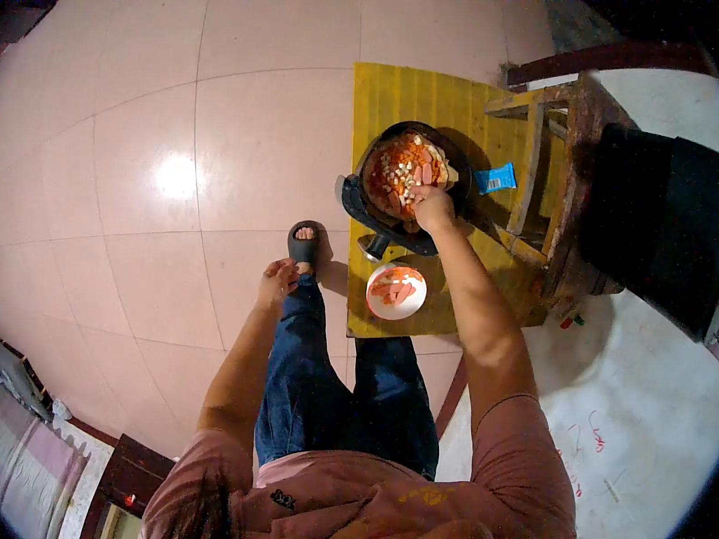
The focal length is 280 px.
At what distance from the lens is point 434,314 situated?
735 mm

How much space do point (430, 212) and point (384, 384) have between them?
0.407 metres

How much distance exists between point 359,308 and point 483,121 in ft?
1.723

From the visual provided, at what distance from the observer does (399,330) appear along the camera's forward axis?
0.727m

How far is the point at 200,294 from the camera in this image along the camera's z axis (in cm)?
101.5

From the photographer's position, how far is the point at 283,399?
502 mm

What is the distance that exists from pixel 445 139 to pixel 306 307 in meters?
0.549

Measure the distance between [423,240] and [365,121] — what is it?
26.0 cm

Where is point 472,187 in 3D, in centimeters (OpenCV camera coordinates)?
(25.0, -18.0, 55.6)

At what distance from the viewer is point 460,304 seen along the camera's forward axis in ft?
1.180

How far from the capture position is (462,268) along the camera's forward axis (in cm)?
36.8

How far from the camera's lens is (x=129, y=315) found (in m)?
0.997

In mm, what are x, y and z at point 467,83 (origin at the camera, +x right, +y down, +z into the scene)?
(242, -401, 470)

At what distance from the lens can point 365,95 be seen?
465mm

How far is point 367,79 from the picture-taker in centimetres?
45.1

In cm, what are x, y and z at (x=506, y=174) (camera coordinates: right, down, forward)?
(33.8, -21.5, 54.2)
